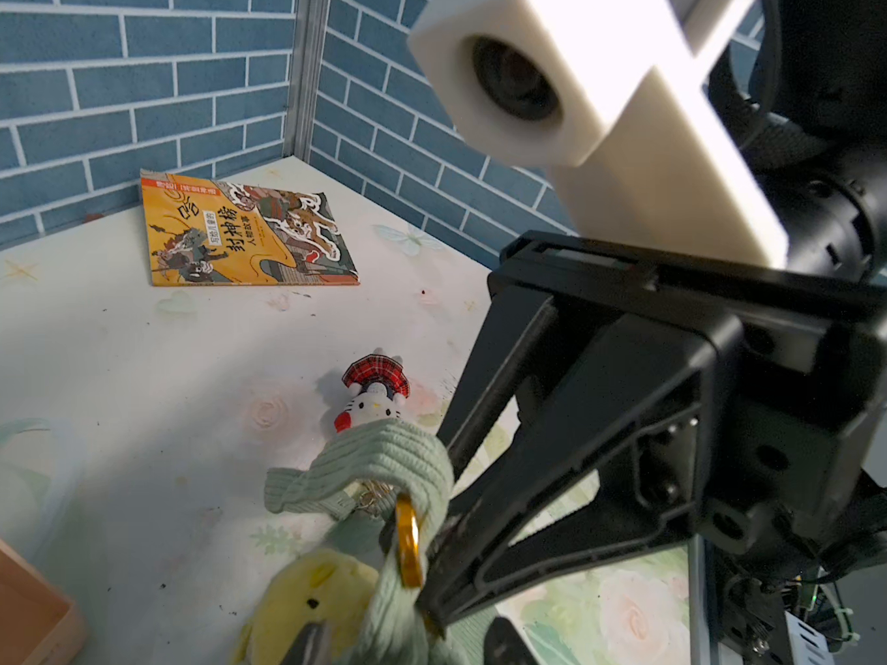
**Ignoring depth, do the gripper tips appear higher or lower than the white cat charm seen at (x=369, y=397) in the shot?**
lower

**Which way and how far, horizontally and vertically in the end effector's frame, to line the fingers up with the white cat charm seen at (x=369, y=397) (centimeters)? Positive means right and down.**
-3.3, 10.0

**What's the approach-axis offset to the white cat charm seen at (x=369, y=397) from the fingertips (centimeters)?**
27.2

